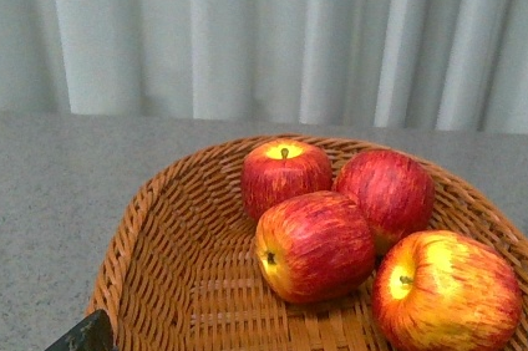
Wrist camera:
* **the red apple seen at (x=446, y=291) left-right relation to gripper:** Right.
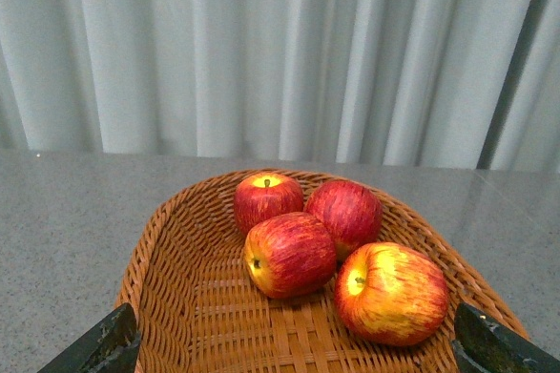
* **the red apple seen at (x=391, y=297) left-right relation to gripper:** Right.
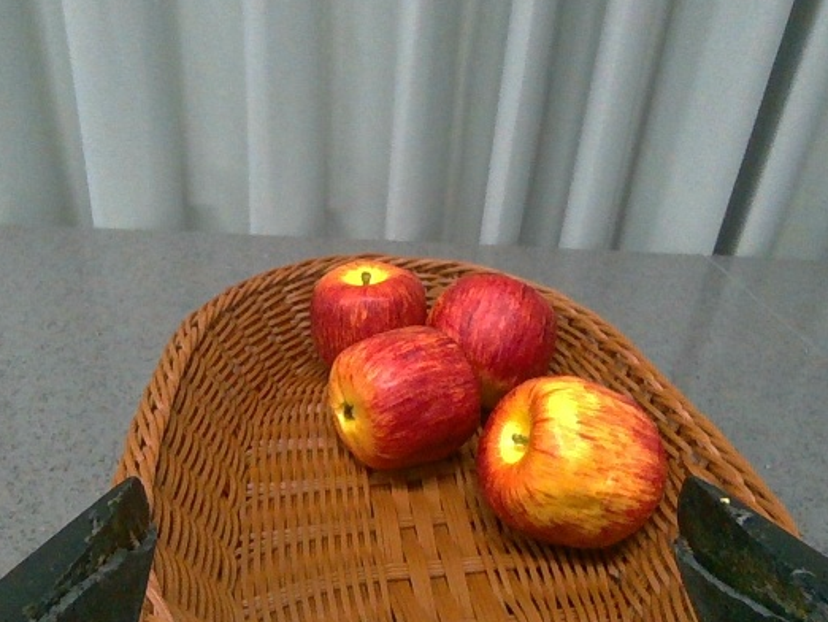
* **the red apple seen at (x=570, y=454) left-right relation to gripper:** Right.
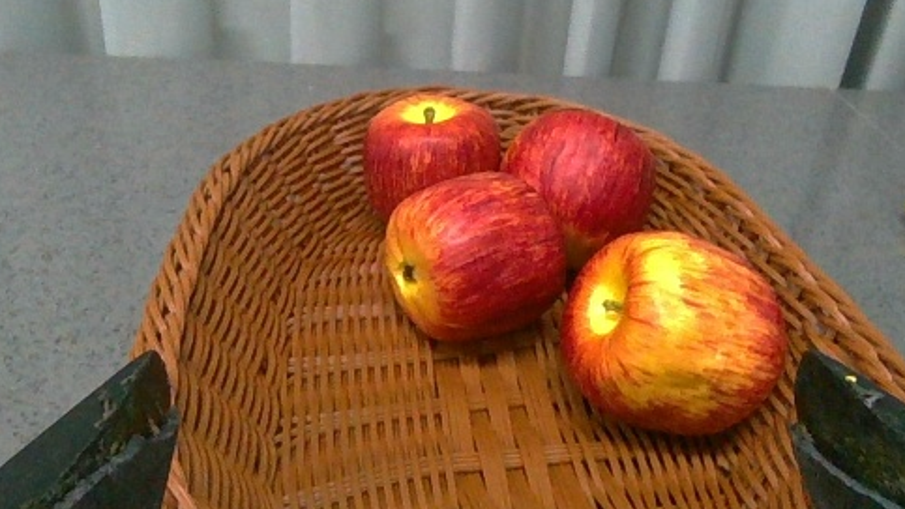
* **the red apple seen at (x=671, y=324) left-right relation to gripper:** Right.
